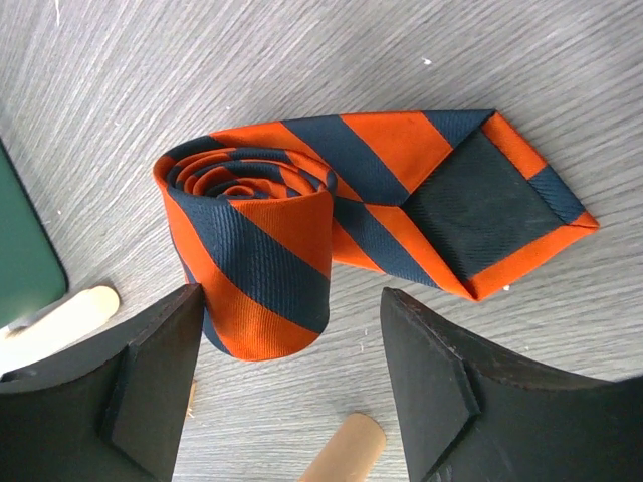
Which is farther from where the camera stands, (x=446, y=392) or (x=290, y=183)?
(x=290, y=183)

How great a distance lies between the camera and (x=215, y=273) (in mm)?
139

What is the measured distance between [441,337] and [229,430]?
261mm

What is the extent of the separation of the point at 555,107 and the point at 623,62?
1.9 centimetres

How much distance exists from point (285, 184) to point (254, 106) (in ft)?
0.20

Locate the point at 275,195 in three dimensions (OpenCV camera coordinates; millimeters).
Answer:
(-17, -17, 159)

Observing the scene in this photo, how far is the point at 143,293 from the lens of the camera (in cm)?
31.1

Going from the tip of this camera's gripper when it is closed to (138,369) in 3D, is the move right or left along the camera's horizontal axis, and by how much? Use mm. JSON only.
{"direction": "left", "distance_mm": 27}

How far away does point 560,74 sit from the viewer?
0.439ft

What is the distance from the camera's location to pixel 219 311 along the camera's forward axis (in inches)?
5.67

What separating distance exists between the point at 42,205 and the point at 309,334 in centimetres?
31.5

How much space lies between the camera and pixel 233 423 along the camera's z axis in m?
0.30

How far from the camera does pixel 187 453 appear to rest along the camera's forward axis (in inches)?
14.33

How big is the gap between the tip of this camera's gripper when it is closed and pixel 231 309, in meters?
0.02

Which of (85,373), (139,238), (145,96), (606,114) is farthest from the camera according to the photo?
(139,238)

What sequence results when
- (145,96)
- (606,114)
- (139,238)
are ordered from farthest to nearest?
(139,238), (145,96), (606,114)

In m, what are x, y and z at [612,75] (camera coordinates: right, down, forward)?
(0.083, -0.047, 0.127)

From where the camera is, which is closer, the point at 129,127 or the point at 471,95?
the point at 471,95

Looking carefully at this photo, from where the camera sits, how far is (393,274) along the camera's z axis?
0.597ft

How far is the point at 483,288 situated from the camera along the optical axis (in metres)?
0.16

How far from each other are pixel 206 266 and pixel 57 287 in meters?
0.30

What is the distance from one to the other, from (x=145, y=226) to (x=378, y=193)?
178 mm

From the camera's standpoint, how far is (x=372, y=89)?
0.17 metres

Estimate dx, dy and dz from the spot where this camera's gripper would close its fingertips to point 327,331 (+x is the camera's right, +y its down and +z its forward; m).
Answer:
(0.014, 0.028, 0.075)

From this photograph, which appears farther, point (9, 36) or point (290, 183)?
point (9, 36)

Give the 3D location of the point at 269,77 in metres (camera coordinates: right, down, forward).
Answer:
(-0.023, -0.072, 0.189)

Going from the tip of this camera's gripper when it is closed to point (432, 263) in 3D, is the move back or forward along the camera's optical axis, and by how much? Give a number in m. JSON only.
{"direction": "forward", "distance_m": 0.020}
